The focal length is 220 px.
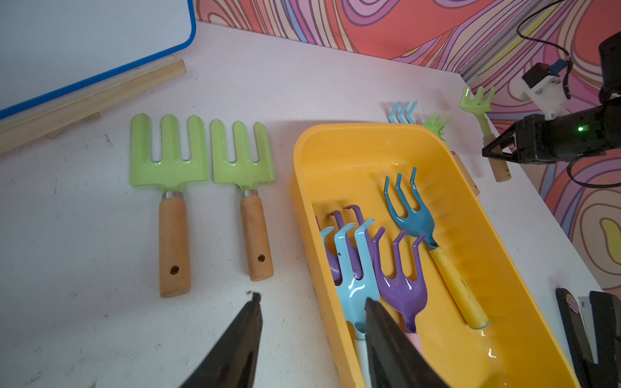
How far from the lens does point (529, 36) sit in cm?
56.5

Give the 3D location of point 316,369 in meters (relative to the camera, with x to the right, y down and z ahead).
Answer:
(0.006, 0.158, 0.205)

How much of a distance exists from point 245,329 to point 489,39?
0.864 m

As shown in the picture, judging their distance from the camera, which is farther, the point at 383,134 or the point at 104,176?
the point at 383,134

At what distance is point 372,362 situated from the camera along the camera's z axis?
0.083 meters

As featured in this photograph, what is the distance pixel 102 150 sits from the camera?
213 mm

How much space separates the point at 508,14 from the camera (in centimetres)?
55.6

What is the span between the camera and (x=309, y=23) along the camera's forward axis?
42.1cm

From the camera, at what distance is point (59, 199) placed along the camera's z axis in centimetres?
18.5

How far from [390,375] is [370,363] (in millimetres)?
21

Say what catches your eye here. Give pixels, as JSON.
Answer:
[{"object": "half-hidden purple rake", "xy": [332, 265]}]

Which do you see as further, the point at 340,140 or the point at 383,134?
the point at 383,134

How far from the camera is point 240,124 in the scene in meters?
0.280

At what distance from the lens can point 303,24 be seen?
1.375 ft

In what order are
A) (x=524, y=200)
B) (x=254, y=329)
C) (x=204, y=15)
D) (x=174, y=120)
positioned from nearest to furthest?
(x=254, y=329) → (x=174, y=120) → (x=204, y=15) → (x=524, y=200)

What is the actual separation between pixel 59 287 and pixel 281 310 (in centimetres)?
17.4

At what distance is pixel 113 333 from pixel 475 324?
0.378m

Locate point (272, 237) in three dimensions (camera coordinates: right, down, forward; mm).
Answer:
(-42, 48, 240)
